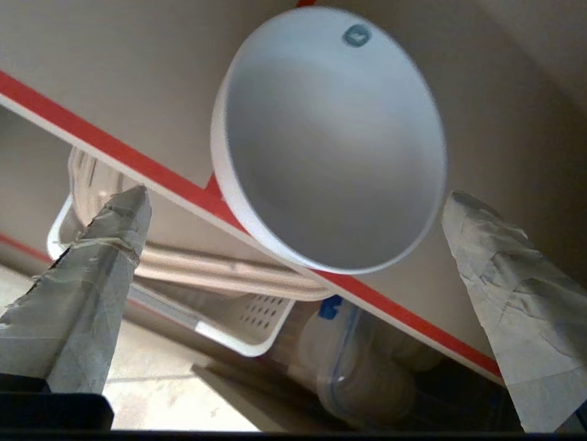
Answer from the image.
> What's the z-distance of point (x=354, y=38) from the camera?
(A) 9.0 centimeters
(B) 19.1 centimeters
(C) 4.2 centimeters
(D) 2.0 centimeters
B
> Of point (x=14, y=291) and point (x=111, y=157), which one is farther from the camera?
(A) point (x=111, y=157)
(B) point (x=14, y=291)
B
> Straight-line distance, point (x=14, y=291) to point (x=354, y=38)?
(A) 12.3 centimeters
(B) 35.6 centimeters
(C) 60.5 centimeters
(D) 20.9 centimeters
C
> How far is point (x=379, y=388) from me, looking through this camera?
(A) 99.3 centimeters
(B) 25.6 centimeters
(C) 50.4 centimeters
C
